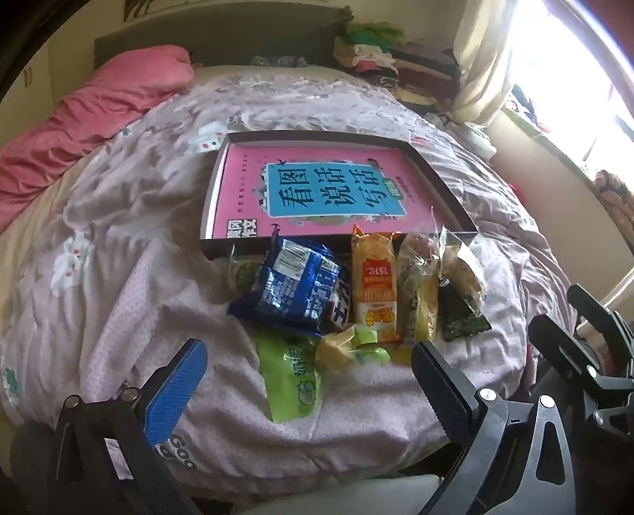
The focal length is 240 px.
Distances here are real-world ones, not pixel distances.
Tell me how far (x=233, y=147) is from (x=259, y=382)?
348 millimetres

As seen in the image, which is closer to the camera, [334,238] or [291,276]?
[291,276]

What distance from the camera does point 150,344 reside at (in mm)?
158

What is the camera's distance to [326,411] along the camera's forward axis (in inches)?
6.12

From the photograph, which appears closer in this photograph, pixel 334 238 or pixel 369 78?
pixel 334 238

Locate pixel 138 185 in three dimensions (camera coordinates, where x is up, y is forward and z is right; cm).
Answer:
(13.7, 30.1, -27.7)

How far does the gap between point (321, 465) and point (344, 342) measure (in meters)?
0.099

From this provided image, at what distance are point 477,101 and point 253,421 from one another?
75.86 inches

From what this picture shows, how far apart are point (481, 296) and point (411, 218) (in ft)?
0.418

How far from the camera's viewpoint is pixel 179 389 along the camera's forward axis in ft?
0.242

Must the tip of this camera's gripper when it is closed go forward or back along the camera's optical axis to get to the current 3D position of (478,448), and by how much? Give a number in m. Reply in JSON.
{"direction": "back", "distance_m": 0.093}

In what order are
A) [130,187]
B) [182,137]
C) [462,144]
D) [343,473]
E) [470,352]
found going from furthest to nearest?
[462,144] → [182,137] → [130,187] → [470,352] → [343,473]

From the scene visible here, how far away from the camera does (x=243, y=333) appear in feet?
0.571

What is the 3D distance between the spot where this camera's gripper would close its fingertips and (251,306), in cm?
5.9

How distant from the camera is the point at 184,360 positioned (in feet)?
0.265

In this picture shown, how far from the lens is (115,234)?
9.61 inches

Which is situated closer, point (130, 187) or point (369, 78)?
point (130, 187)

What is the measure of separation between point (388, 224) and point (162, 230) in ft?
0.861

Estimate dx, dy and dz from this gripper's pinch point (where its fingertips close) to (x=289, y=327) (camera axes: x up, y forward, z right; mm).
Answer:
(-5, 41, -16)

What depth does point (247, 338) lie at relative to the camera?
0.174 m

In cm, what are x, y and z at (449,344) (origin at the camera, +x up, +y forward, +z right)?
(-6.4, 18.6, 12.1)

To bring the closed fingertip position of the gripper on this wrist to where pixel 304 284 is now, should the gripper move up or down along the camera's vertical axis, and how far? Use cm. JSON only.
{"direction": "up", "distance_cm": 2.5}

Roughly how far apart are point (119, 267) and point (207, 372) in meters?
0.167

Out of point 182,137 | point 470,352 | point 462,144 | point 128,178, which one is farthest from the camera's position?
point 462,144

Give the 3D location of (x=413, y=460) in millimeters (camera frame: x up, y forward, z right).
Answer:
(-158, 145, 85)

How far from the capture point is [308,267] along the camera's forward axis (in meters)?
0.182

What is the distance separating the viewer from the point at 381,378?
0.170m
